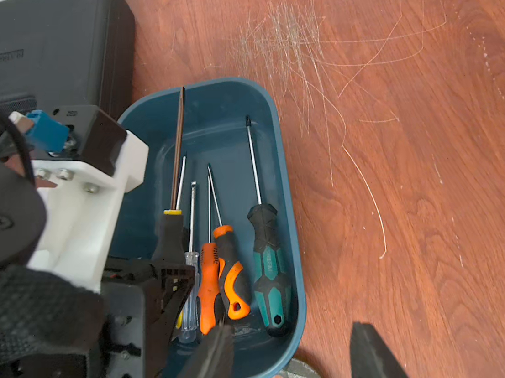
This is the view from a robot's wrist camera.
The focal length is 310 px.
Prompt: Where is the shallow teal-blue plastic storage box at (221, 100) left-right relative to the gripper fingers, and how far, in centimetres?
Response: 8.1cm left

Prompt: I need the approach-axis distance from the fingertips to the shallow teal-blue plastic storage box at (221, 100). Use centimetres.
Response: 25.4cm

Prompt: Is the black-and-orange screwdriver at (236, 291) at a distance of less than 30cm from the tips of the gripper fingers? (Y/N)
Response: Y

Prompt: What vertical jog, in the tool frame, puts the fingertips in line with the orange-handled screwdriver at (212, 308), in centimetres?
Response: 13.6cm down

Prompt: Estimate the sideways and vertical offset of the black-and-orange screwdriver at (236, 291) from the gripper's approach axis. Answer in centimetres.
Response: 5.6cm left, 12.3cm down

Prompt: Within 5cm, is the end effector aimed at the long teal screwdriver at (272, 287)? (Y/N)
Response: N

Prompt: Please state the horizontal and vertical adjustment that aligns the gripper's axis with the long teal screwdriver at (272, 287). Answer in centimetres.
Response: 2.2cm left, 11.2cm down

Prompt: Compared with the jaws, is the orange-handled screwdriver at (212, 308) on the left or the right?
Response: left

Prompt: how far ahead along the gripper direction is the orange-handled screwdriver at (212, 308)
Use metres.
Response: 0.131m

